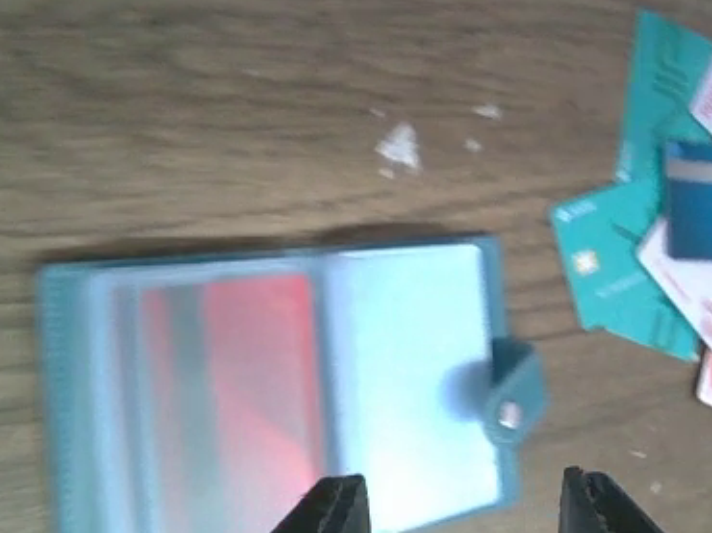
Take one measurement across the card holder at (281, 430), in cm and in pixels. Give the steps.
Physical span ≈ 16.3 cm
Edges: (45, 441), (541, 393)
Span in pixels = √((541 − 45)² + (441 − 393)²) = 498 px
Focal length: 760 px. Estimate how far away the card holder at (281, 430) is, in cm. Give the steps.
Depth = focal length × physical span ÷ span in pixels = 760 × 16.3 ÷ 498 = 24.9 cm
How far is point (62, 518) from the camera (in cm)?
21.7
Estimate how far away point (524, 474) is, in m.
0.299
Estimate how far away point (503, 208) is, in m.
0.302
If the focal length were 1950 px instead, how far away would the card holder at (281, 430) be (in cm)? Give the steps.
Depth = focal length × physical span ÷ span in pixels = 1950 × 16.3 ÷ 498 = 63.8 cm
